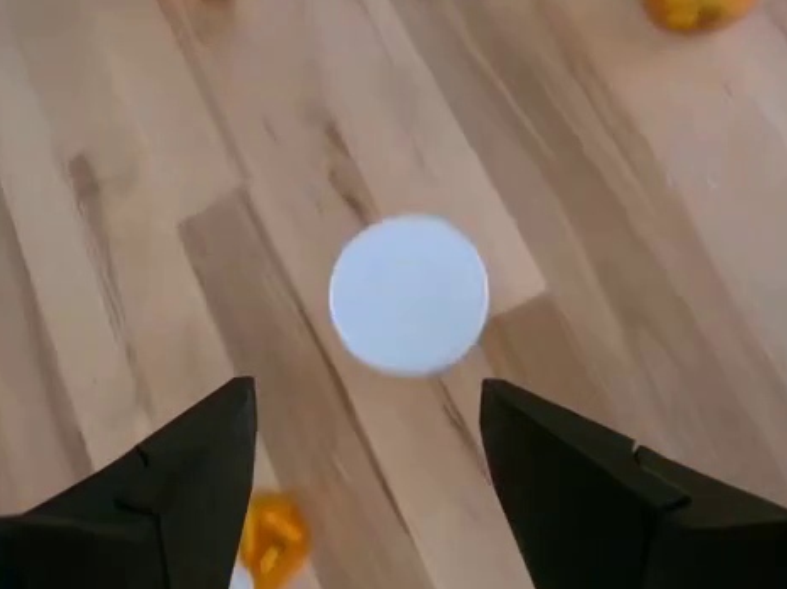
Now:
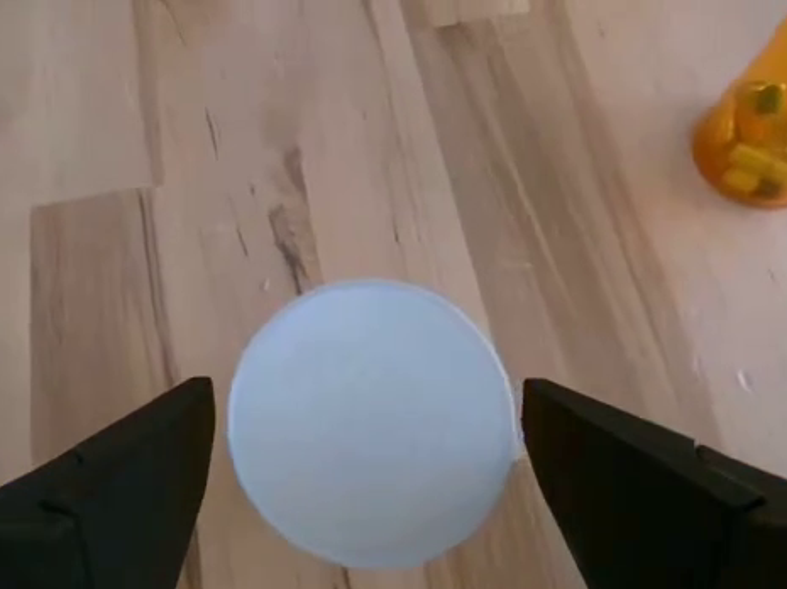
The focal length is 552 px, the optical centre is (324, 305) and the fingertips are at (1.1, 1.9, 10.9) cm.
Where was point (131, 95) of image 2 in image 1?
[206, 122]
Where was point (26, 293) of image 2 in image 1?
[195, 284]
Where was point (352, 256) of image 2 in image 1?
[395, 185]
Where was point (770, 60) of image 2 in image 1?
out of view
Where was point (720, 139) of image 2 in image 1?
out of view
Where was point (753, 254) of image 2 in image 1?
[709, 74]
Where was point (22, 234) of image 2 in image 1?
[177, 246]
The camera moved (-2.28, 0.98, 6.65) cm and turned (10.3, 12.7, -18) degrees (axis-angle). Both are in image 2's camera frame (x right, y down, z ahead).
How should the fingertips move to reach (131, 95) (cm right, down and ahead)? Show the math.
Match in image 1: (206, 122)
Lens distortion: small
With the camera's turn undone = (206, 122) rotated by (-10.3, -12.7, 18) degrees = (131, 171)
Shift in y = 171 − 95 = 76 px
Pixels from centre = 171 − 305 = -134 px
Depth = (focal length × move down − pixels from centre × move ahead) ÷ shift = (552 × 0.98 − (-134) × 6.65) ÷ 76 = (540.96 − (-891.1)) ÷ 76 = 1432.06 ÷ 76 = 18.8 cm
Right of the camera = (x − centre x) × depth ÷ focal length = (131 − 324) × 18.8 ÷ 552 = -6.6 cm
Down from the camera = (y − centre y) × depth ÷ focal length = (95 − 305) × 18.8 ÷ 552 = -7.2 cm
Offset = (right, down, depth) − fingertips = (-6.6, -7.2, 18.8) − (1.1, 1.9, 10.9) = (-7.7, -9.1, 7.9) cm
Between the fingers? no
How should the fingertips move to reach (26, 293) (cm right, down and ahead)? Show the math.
Match in image 1: (195, 284)
Lens distortion: small, but the shift is too small to rely on once the turn is undone
Depth ≈ 16.4 cm
Right of the camera ≈ -9.0 cm
Down from the camera ≈ -0.4 cm
Offset = (right, down, depth) − fingertips = (-9.0, -0.4, 16.4) − (1.1, 1.9, 10.9) = (-10.1, -2.3, 5.5) cm
Between the fingers? no
